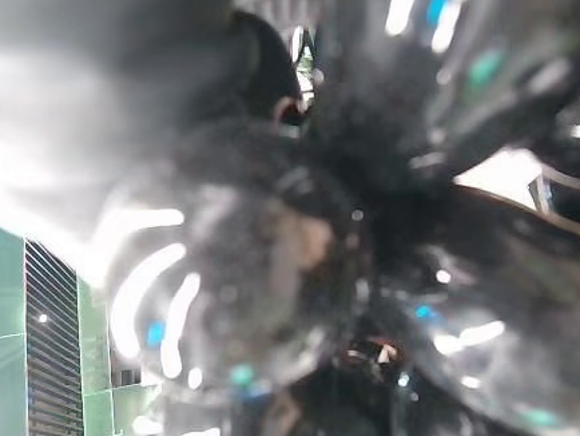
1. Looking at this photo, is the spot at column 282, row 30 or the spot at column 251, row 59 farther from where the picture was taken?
spot at column 282, row 30
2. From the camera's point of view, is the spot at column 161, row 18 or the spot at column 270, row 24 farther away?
spot at column 270, row 24
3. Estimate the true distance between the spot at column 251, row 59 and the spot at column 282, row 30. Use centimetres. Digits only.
3.5
